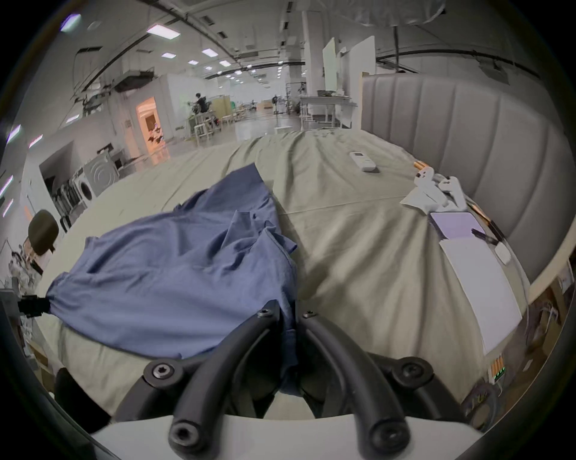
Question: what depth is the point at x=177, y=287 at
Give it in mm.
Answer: Maybe 187 mm.

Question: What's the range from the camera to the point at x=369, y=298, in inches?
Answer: It's roughly 7.0 in from the lens.

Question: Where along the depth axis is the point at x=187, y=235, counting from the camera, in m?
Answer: The camera is 0.265 m from the point at x=187, y=235.

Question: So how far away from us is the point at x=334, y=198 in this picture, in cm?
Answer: Roughly 33.3 cm from the viewpoint.

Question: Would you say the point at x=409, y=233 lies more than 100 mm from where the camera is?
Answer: yes

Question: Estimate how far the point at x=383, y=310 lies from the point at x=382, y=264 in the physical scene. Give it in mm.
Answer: Roughly 68 mm.

